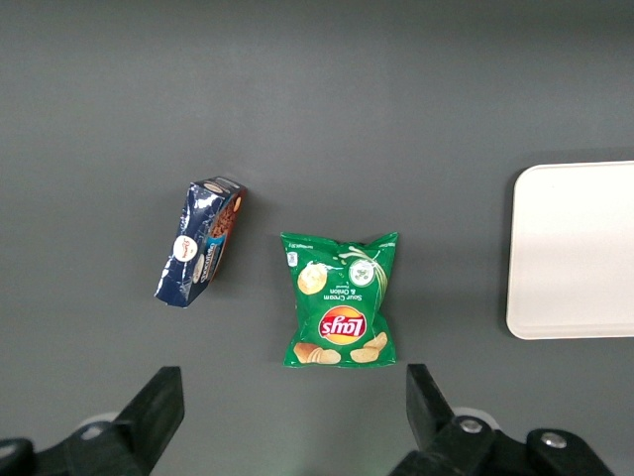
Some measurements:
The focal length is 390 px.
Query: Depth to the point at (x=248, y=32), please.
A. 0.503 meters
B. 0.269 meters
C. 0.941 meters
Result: A
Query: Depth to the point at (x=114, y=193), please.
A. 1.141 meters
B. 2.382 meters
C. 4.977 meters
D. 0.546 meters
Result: D
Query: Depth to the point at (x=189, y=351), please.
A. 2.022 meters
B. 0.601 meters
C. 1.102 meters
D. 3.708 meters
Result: B
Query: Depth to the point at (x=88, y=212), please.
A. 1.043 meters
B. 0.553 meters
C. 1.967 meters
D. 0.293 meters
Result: B
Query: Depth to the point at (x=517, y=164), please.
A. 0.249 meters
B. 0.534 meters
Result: B
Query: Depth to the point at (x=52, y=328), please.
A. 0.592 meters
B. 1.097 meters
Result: A
